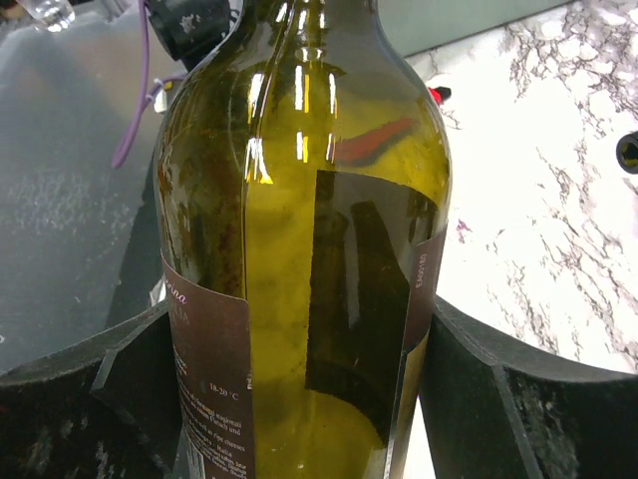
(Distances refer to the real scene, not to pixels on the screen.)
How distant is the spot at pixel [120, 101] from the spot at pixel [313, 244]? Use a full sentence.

The estimated distance from the spot at pixel [120, 101] to the spot at pixel [313, 244] is 24.8 inches.

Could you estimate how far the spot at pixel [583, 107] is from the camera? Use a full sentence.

The image puts the spot at pixel [583, 107] at a depth of 15.8 inches.

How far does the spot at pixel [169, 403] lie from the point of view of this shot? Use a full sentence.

Looking through the camera, the spot at pixel [169, 403] is about 4.3 inches away.

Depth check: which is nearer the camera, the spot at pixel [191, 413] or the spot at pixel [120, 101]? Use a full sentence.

Between the spot at pixel [191, 413] and the spot at pixel [120, 101], the one that comes first in depth is the spot at pixel [191, 413].

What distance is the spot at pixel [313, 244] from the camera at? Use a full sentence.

Looking through the camera, the spot at pixel [313, 244] is about 2.8 inches away.

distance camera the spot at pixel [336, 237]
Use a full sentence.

The spot at pixel [336, 237] has a depth from the camera of 2.9 inches.

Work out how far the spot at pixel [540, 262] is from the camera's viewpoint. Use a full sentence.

The camera is separated from the spot at pixel [540, 262] by 13.1 inches.

